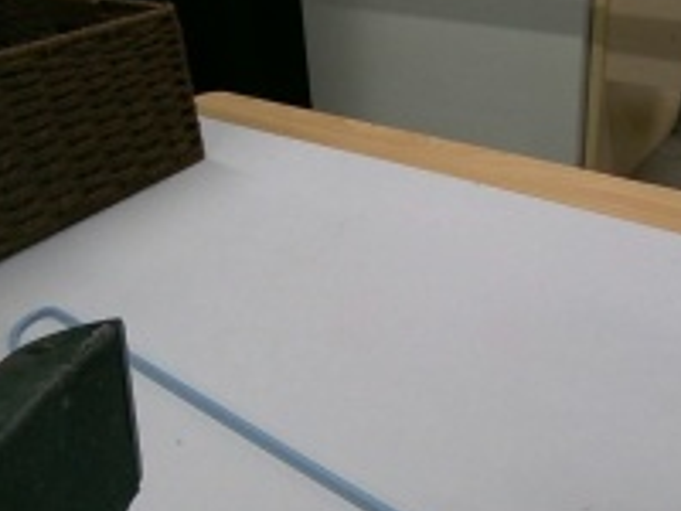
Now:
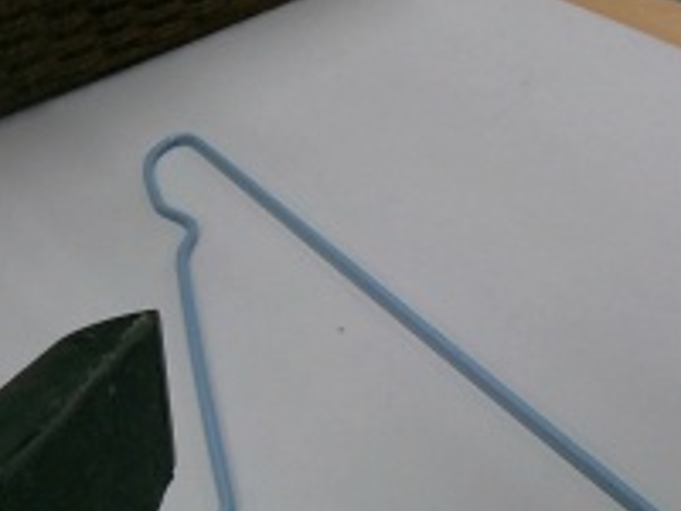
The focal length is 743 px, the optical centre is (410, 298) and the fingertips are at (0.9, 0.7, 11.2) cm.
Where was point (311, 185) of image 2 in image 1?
[157, 332]
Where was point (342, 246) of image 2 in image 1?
[182, 376]
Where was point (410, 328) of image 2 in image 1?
[241, 433]
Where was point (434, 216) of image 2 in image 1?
[262, 341]
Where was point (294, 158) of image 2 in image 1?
[143, 312]
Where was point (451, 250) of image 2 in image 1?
[276, 365]
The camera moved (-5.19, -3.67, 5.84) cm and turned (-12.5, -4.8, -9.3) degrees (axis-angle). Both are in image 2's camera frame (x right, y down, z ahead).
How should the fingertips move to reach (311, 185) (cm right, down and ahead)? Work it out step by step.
Match in image 1: (157, 332)
Lens distortion: small
Without the rotation = (157, 332) rotated by (12.5, 4.8, 9.3) degrees = (231, 134)
Shift in x = 231 - 311 = -80 px
Pixels from centre = 231 - 410 = -179 px
Depth = (focal length * move right - pixels from centre * move ahead) / shift = (743 * (-5.19) - (-179) * 5.84) / (-80) = (-3856.17 - (-1045.36)) / (-80) = -2810.81 / (-80) = 35.1 cm
Right of the camera = (x - centre x) * depth / focal length = (311 - 410) * 35.1 / 743 = -4.7 cm
Down from the camera = (y - centre y) * depth / focal length = (185 - 298) * 35.1 / 743 = -5.3 cm
Offset = (right, down, depth) - fingertips = (-4.7, -5.3, 35.1) - (0.9, 0.7, 11.2) = (-5.6, -6.0, 23.9) cm
If I closed now, would that point be between the fingertips? no
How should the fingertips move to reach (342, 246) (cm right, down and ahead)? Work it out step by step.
Match in image 1: (182, 376)
Lens distortion: small
Without the rotation = (182, 376) rotated by (12.5, 4.8, 9.3) degrees = (251, 182)
Shift in x = 251 - 342 = -91 px
Pixels from centre = 251 - 410 = -159 px
Depth = (focal length * move right - pixels from centre * move ahead) / shift = (743 * (-5.19) - (-159) * 5.84) / (-91) = (-3856.17 - (-928.56)) / (-91) = -2927.61 / (-91) = 32.2 cm
Right of the camera = (x - centre x) * depth / focal length = (342 - 410) * 32.2 / 743 = -2.9 cm
Down from the camera = (y - centre y) * depth / focal length = (246 - 298) * 32.2 / 743 = -2.3 cm
Offset = (right, down, depth) - fingertips = (-2.9, -2.3, 32.2) - (0.9, 0.7, 11.2) = (-3.8, -3.0, 21.0) cm
If I closed now, would that point be between the fingertips? no
